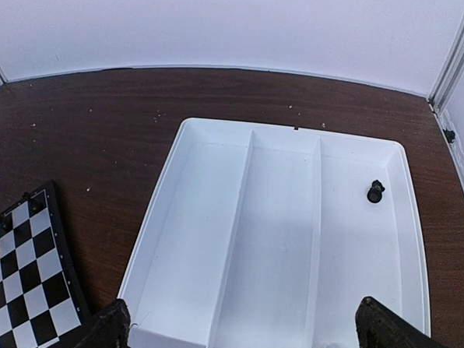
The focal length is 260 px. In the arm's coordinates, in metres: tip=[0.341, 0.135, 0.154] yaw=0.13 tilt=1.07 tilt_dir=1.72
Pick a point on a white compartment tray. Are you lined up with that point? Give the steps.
White compartment tray: pixel (264, 244)
Spot straight below the gripper: (251, 337)
Error right in the picture ~ 0.015 m
Error up in the picture ~ 0.091 m
Picture right, in the arm's axes = (cos(yaw), sin(yaw)) = (cos(0.13), sin(0.13)) = (0.992, 0.130)
Picture up, in the arm's axes = (-sin(yaw), cos(yaw)) = (-0.130, 0.992)
Move = error right * picture right + error up * picture up = 0.015 * (0.992, 0.130) + 0.091 * (-0.130, 0.992) = (0.003, 0.092) m
New position = tip + move = (0.341, 0.135) + (0.003, 0.092) = (0.344, 0.227) m
Distance to move = sqrt(0.003**2 + 0.092**2) = 0.092 m
Lined up (within 0.02 m)? 0.092 >= 0.02, so no
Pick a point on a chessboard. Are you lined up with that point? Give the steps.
Chessboard: pixel (36, 301)
Spot straight below the gripper: (251, 337)
Error right in the picture ~ -0.227 m
Error up in the picture ~ 0.006 m
Picture right, in the arm's axes = (cos(yaw), sin(yaw)) = (cos(0.13), sin(0.13)) = (0.992, 0.130)
Picture up, in the arm's axes = (-sin(yaw), cos(yaw)) = (-0.130, 0.992)
Move = error right * picture right + error up * picture up = -0.227 * (0.992, 0.130) + 0.006 * (-0.130, 0.992) = (-0.226, -0.024) m
New position = tip + move = (0.341, 0.135) + (-0.226, -0.024) = (0.115, 0.111) m
Distance to move = sqrt((-0.226)**2 + (-0.024)**2) = 0.227 m
Lined up (within 0.02 m)? 0.227 >= 0.02, so no
